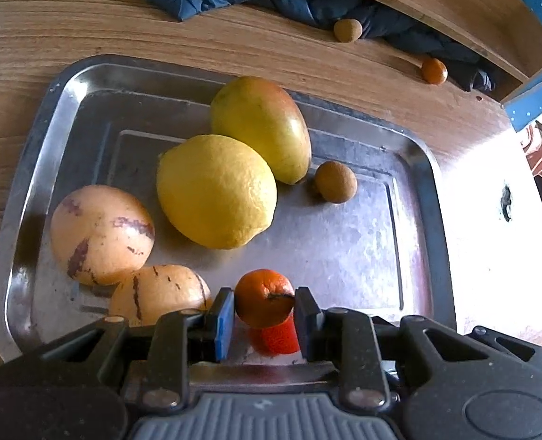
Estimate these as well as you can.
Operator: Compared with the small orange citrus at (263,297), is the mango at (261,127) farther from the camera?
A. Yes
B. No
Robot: A. Yes
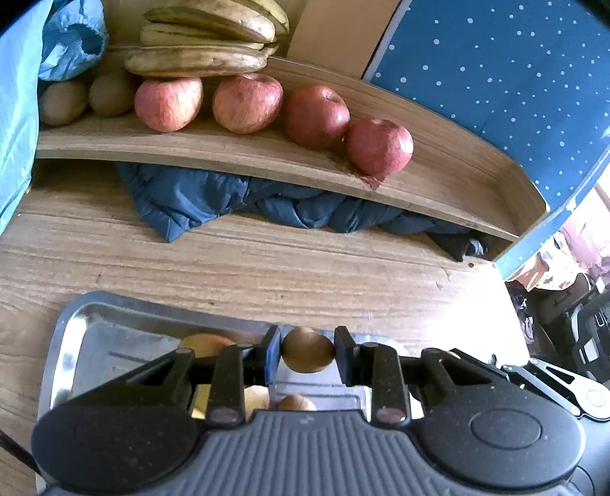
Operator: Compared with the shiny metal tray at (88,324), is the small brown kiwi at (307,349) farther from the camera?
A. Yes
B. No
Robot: B. No
